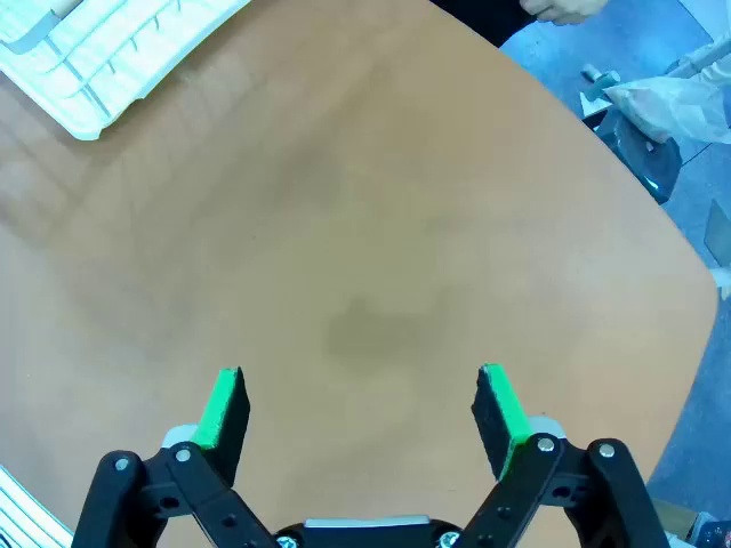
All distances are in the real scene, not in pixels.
The distance of the spot at pixel (x=602, y=53) from the spot at pixel (x=456, y=360) is about 202.4 cm.
Depth-wise, of the spot at pixel (x=602, y=53) and the spot at pixel (x=456, y=360), the nearer is the spot at pixel (x=456, y=360).
Relative to the camera, the spot at pixel (x=142, y=89) sits at a depth of 27.3 cm.
distance from the spot at pixel (x=142, y=89) to the spot at pixel (x=203, y=17) is roughly 8.5 cm
In this image, the depth of the spot at pixel (x=276, y=437) is roughly 28.1 cm.
In the real scene, the spot at pixel (x=303, y=164) and the spot at pixel (x=467, y=367) are separated by 20.1 cm, point to point.
The z-distance from the camera to the spot at pixel (x=467, y=367) is 31.3 cm.
The distance from the camera to the spot at pixel (x=303, y=164) is 30.7 cm.
